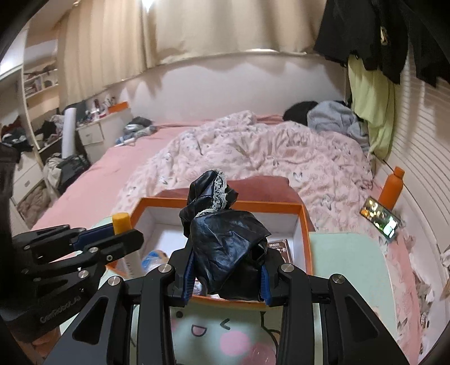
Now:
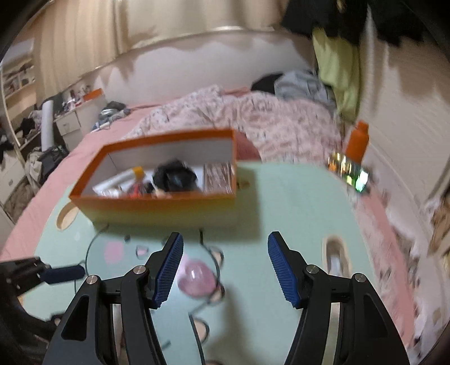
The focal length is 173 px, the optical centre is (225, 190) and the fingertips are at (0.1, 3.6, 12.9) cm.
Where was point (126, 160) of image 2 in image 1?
[167, 216]
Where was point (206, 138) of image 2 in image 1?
[270, 211]
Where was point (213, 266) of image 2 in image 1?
[273, 346]
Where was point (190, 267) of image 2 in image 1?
[252, 350]
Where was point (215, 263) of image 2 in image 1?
[275, 343]
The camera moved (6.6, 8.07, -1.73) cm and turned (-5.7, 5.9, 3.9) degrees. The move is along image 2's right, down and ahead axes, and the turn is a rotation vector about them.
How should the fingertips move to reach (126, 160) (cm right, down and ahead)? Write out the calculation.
In image 1: (167, 216)
Lens distortion: too large to triangulate
Depth by eye ≈ 28.5 cm
Right of the camera ≈ -18.7 cm
Down from the camera ≈ -5.7 cm
From the fingertips = (right, down, depth) - fingertips = (-18.7, -5.7, 28.5) - (0.1, 3.6, 12.9) = (-18.8, -9.3, 15.6) cm
Between the fingers? no
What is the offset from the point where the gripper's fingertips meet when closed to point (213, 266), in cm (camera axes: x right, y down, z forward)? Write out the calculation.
In image 1: (273, 346)
Lens distortion: too large to triangulate
Depth by eye ≈ 17.7 cm
Right of the camera ≈ -1.3 cm
Down from the camera ≈ 8.3 cm
From the fingertips = (right, down, depth) - fingertips = (-1.3, 8.3, 17.7) - (0.1, 3.6, 12.9) = (-1.4, 4.7, 4.8) cm
Between the fingers? no
